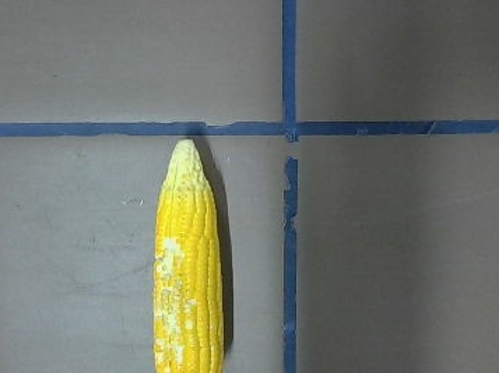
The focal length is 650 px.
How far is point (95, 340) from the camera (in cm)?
51.1
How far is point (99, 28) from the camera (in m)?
0.470
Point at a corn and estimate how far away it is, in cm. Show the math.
Location: (186, 242)
Edges: (154, 266), (220, 266)
Size in pixels = 220 - 154 = 66 px
True size ≈ 4.7 cm
Depth = focal length × true size / size in pixels = 650 × 4.7 / 66 = 46.3 cm
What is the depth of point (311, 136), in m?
0.479
